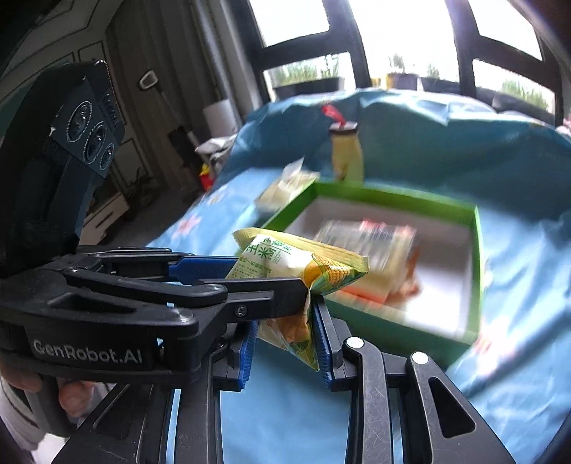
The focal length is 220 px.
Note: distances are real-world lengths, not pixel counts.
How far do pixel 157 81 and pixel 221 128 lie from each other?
22.30 inches

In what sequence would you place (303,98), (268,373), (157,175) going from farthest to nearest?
(157,175) > (303,98) > (268,373)

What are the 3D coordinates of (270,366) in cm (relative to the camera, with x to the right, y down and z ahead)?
(-1.4, 13.0, 20.9)

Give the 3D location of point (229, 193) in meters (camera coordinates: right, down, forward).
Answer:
(-0.145, -0.134, 0.565)

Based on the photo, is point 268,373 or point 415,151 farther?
point 415,151

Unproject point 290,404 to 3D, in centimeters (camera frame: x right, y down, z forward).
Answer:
(0.7, 15.4, 17.2)

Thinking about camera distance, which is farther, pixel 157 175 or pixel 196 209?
pixel 157 175

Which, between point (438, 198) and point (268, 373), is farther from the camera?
point (438, 198)

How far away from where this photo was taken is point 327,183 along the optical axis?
0.35 meters

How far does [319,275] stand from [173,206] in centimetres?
192.0

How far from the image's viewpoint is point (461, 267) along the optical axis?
23.0 cm

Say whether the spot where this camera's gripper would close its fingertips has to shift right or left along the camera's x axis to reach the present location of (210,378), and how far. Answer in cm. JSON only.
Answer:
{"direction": "left", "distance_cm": 2.4}

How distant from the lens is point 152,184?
79.92 inches

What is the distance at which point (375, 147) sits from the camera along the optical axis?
0.46m

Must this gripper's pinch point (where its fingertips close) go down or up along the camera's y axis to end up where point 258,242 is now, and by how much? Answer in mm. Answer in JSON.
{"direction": "up", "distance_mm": 38}

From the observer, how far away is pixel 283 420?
0.16 meters

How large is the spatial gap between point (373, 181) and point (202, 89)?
128.4 cm

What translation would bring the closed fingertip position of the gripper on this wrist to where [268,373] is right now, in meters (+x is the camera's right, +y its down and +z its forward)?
(-0.017, 0.099, 0.074)

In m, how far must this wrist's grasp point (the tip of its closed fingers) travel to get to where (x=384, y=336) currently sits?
0.12

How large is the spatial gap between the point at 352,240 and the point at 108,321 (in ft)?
0.72

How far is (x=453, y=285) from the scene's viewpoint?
0.22 m

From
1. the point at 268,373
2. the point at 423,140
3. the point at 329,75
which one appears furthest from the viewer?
the point at 329,75

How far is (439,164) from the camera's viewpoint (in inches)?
14.63

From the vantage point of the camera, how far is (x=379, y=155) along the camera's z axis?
45.8 centimetres

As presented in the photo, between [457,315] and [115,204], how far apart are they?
233.0cm

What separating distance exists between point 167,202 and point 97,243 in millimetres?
802

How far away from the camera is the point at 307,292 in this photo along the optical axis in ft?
0.34
